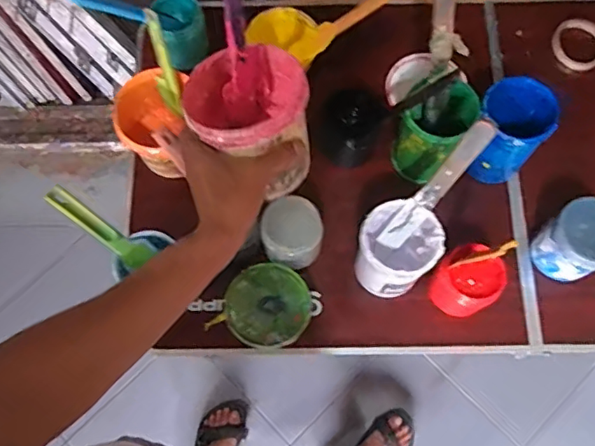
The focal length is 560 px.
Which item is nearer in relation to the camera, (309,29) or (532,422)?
(309,29)

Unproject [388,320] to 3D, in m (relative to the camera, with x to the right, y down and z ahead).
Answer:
(0.133, 0.142, 0.816)

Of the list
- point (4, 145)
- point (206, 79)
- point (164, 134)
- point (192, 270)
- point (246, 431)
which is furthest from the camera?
point (4, 145)

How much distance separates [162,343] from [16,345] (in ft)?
1.209

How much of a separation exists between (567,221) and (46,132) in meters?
1.367

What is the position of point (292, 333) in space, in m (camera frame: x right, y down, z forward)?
(-0.007, 0.147, 0.744)

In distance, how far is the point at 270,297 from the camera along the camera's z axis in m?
0.759

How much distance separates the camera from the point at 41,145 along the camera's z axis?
1.569 m

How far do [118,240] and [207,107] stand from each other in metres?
0.230

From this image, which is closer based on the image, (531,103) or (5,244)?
(531,103)

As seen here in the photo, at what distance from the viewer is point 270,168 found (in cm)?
54.1

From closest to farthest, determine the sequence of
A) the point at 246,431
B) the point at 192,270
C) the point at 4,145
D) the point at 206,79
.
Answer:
the point at 192,270
the point at 206,79
the point at 246,431
the point at 4,145

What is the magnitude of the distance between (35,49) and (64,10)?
272 mm

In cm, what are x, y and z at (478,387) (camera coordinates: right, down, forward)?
(46.1, 42.0, 143.0)

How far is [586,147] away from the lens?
2.904ft

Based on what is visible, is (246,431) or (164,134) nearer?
(164,134)

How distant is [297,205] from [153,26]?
294 mm

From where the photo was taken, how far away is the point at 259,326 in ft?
2.465

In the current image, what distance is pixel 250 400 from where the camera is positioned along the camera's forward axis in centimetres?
146.2

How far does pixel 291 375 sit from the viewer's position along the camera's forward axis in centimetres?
146.6

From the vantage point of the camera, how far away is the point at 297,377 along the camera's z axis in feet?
4.808

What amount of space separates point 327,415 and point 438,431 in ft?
0.904

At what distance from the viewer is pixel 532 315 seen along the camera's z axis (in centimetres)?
80.9
